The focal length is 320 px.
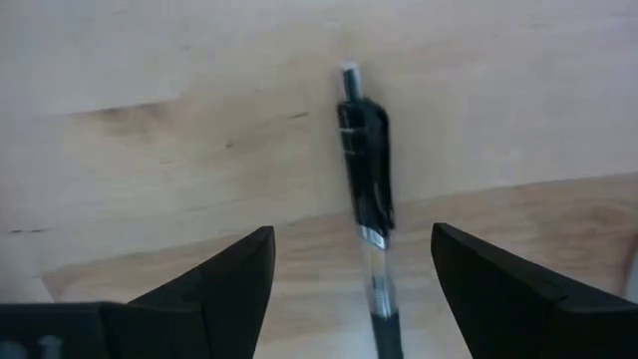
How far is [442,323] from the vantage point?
0.505 feet

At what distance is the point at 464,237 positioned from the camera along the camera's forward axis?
0.093 metres

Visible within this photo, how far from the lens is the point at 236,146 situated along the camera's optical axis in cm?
11.6

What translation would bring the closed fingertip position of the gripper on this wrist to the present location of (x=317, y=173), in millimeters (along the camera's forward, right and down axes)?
(11, -12, -23)

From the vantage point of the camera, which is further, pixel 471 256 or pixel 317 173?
pixel 317 173

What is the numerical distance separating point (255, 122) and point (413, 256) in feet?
0.278

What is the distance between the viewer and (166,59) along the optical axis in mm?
103

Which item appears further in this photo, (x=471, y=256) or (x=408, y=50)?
(x=408, y=50)

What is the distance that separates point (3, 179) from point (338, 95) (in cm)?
12.7

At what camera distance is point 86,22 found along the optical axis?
0.098 metres

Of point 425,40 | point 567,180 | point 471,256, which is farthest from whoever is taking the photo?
point 567,180

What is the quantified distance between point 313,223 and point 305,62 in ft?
0.199

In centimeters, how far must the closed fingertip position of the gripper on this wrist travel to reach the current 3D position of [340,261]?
3.1

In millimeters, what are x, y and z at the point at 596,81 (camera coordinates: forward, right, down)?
(108, 93, -35)

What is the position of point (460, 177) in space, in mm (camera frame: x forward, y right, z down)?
(122, 52, -2)

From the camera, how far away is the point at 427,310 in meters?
0.150

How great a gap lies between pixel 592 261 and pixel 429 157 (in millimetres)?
93

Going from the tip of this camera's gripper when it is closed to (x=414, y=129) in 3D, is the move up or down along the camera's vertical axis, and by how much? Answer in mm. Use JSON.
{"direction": "up", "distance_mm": 38}

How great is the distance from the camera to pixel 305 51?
0.103 meters

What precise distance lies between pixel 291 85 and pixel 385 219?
59mm

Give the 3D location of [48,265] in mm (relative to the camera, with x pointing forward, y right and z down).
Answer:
(135, -116, 35)

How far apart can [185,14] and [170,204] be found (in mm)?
68

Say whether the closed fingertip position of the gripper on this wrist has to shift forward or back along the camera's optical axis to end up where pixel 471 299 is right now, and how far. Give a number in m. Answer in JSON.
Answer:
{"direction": "back", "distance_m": 0.027}

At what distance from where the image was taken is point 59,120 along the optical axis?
0.110 meters

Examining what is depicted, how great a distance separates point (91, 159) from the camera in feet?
0.382

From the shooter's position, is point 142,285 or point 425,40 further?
point 142,285

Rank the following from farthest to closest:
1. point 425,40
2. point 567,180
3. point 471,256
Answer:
point 567,180 > point 425,40 > point 471,256
